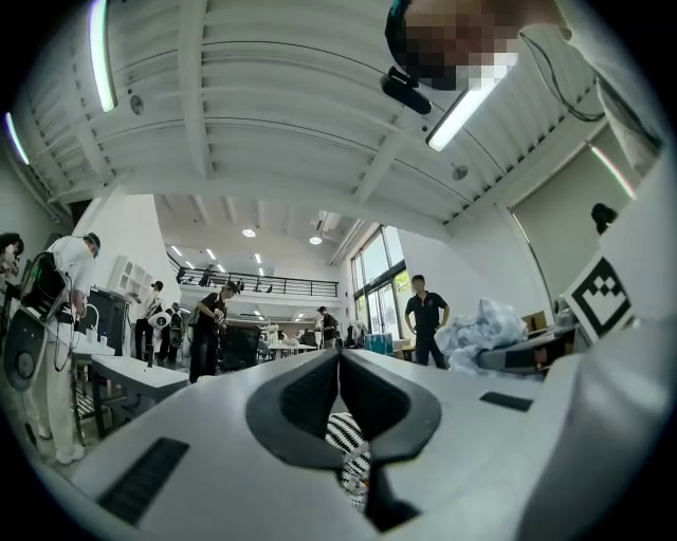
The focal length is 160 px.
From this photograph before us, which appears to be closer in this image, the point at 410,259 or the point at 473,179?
the point at 473,179

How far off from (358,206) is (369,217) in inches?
9.51

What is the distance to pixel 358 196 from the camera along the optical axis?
2000 mm

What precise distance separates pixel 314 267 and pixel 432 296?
5.549 m

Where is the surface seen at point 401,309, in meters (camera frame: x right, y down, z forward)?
(1.853, 1.141, 4.452)

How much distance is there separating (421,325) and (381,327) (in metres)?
3.463

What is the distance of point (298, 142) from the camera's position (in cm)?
139.2

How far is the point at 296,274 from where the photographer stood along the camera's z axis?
21.926 feet

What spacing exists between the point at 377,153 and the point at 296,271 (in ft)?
19.007

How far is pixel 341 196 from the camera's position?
1989 millimetres

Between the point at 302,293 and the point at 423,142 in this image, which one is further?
the point at 302,293

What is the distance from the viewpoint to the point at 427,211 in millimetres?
2440

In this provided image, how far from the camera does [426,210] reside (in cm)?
241.2

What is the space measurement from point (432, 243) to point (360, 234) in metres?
3.462

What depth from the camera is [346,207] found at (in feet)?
6.511

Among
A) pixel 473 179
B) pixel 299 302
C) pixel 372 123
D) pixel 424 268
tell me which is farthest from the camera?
pixel 299 302

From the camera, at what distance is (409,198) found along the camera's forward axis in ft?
7.125

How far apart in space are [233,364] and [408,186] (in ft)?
11.408

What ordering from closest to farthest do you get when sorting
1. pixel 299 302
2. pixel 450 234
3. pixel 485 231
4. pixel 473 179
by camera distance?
pixel 473 179
pixel 485 231
pixel 450 234
pixel 299 302

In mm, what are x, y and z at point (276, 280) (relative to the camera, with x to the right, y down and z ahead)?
(-2531, 419, 6318)

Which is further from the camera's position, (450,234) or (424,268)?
(424,268)

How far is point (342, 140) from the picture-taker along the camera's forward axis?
1397mm

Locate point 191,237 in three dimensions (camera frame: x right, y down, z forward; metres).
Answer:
(-6.452, -1.469, 5.535)
